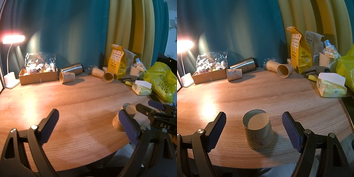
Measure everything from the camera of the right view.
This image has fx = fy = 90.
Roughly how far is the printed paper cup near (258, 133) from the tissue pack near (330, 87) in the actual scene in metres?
0.301
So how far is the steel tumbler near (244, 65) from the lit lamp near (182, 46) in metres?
0.478
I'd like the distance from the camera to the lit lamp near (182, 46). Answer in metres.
0.380
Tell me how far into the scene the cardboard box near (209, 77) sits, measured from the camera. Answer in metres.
0.508
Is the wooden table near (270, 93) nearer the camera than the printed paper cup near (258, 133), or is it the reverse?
printed paper cup
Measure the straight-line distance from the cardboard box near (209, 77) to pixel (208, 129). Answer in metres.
0.543
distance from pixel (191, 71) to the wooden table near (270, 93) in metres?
0.631
